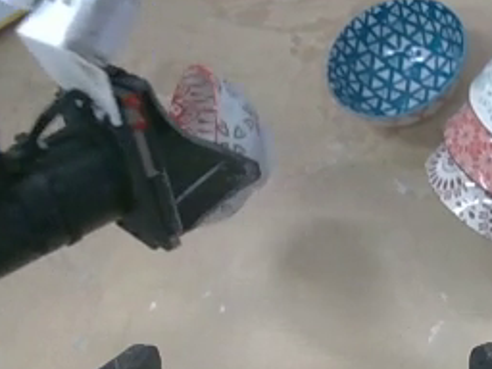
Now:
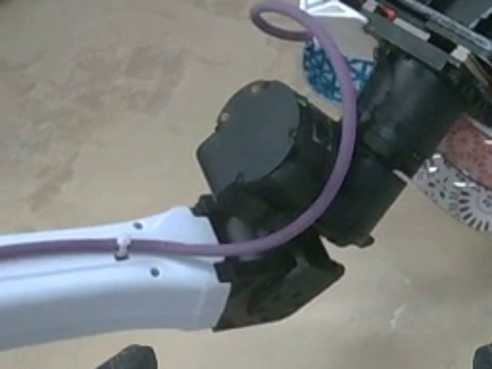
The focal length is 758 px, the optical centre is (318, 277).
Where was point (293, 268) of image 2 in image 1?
moved
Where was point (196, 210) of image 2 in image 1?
moved
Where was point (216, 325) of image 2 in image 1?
moved
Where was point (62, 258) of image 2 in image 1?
moved
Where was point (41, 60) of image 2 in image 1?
hidden
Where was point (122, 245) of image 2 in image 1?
moved
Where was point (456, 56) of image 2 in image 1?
moved
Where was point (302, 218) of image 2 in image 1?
moved
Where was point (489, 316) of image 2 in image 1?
out of view
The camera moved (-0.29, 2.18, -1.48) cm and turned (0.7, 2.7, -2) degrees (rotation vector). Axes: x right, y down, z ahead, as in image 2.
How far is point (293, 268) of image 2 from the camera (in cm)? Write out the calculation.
Match in image 1: it moved, so can't triangulate
Depth by eye ~ 44.2 cm
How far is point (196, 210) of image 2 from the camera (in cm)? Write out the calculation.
Match in image 1: it moved, so can't triangulate
Depth by eye ~ 44.3 cm
